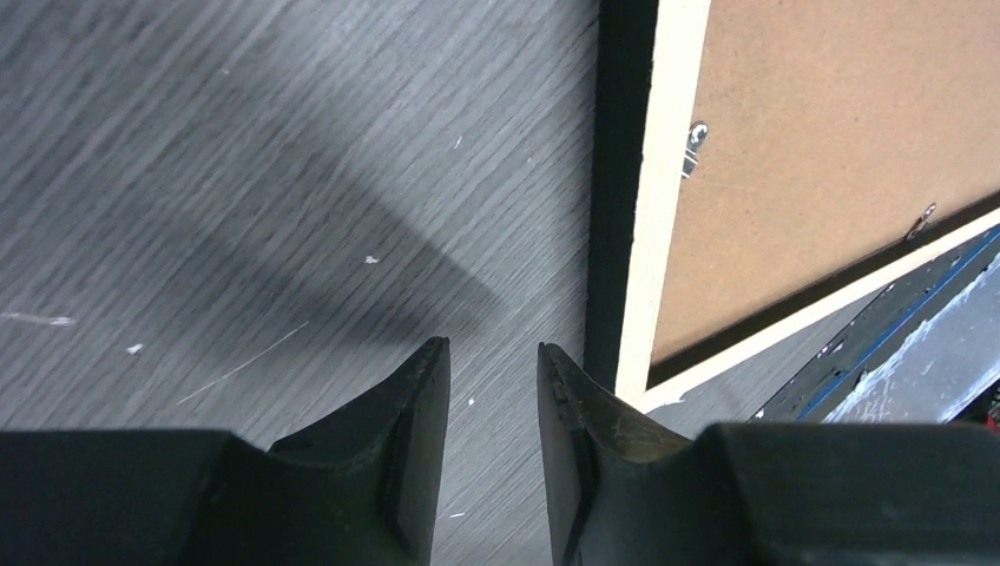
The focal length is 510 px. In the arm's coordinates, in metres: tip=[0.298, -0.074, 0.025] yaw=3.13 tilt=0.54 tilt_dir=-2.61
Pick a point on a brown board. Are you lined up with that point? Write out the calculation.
Brown board: at (848, 99)
Where the gripper would land: (472, 321)
Error right in the picture ≈ 0.143 m
Error up in the picture ≈ 0.053 m
Picture right, in the arm's axes = (cos(yaw), sin(yaw)) = (cos(3.13), sin(3.13)) = (-1.000, 0.012)
Picture up, in the arm's axes = (-sin(yaw), cos(yaw)) = (-0.012, -1.000)
Move = error right * picture right + error up * picture up = 0.143 * (-1.000, 0.012) + 0.053 * (-0.012, -1.000) = (-0.144, -0.051) m
Goal = tip + move = (0.298, -0.074) + (-0.144, -0.051) = (0.154, -0.125) m
Distance to move = sqrt((-0.144)^2 + (-0.051)^2) = 0.153 m
Lined up (within 0.02 m)? 0.153 >= 0.02, so no
